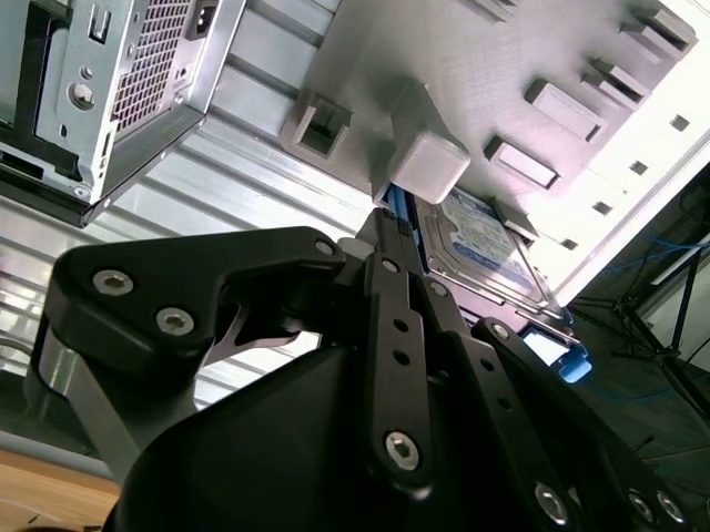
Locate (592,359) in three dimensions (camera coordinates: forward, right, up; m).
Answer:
(1.523, 0.836, -0.337)

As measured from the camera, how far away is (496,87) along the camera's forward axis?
308 millimetres

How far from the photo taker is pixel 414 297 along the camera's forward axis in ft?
0.41

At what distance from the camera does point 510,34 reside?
29.0 centimetres

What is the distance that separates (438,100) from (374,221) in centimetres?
19.6

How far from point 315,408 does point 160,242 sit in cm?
4.6

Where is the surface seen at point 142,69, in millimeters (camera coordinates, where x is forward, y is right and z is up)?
(209, -102, 94)

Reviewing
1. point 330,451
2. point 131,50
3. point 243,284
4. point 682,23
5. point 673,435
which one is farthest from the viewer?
point 673,435

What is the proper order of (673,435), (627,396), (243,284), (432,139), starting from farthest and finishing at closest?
1. (673,435)
2. (627,396)
3. (432,139)
4. (243,284)

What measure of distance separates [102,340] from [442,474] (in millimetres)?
59

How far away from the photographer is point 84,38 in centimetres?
14.5

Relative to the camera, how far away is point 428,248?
0.742 feet

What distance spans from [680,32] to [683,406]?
1.86 m

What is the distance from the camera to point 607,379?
5.176 ft

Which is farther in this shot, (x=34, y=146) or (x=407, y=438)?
(x=34, y=146)

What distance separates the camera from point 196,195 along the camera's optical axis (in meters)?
0.36

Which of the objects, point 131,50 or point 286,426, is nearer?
point 286,426

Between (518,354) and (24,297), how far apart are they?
47.7 cm

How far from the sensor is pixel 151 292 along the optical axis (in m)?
0.08

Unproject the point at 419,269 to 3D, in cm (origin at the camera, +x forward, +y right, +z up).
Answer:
(13.6, 2.0, -0.2)

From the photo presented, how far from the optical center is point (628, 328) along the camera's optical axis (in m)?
1.28

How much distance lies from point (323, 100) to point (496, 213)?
156mm

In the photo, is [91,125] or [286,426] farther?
[91,125]
